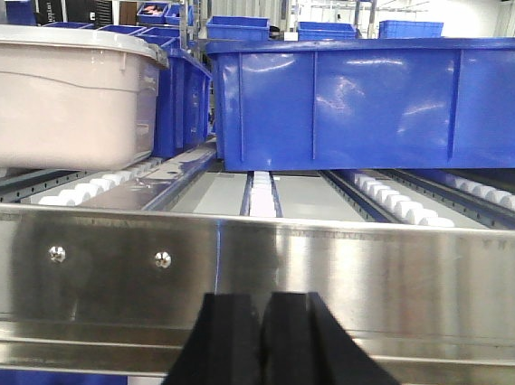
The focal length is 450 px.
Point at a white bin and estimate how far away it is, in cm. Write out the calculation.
Location: (62, 98)
Edges: (62, 167), (68, 29)
Apparent size = √((68 − 62)² + (167 − 29)²) = 138 px
True size ≈ 14.6 cm
Distance from the camera = focal length × true size / apparent size = 450 × 14.6 / 138 = 47.6 cm
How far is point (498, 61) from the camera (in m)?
0.571
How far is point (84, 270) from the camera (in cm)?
24.1
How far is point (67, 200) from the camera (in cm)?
40.6
